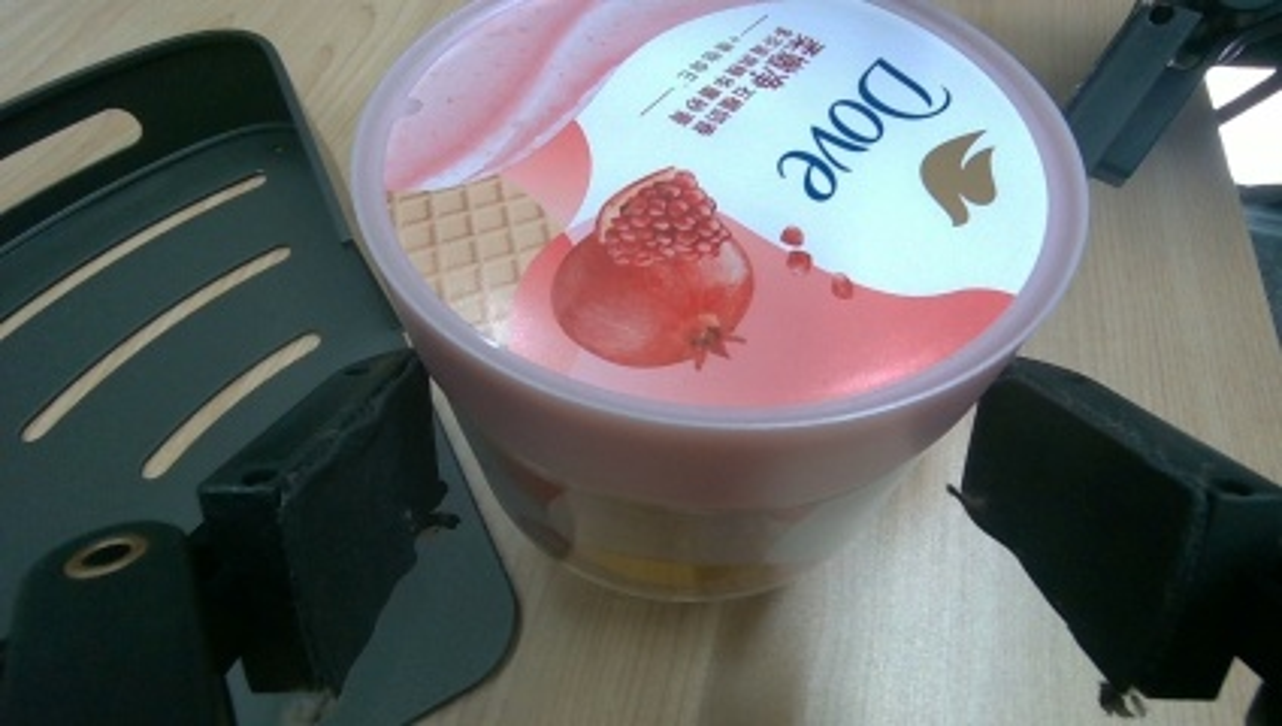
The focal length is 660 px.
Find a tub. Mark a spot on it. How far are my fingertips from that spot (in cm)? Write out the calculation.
Where the fingertips would meet: pixel (697, 407), depth ≈ 11.4 cm
Tub: pixel (712, 288), depth ≈ 6.7 cm
Forward = object depth - fingertip depth = 6.7 - 11.4 = -4.7 cm
Right of the fingertips ≈ -0.2 cm
Down from the fingertips ≈ -1.5 cm
Distance = sqrt(forward^2 + right^2 + down^2) = sqrt((-4.7)^2 + (-0.2)^2 + (-1.5)^2) = 4.9 cm
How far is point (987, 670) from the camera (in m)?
0.143
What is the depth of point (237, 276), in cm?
21.0
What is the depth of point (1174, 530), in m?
0.062
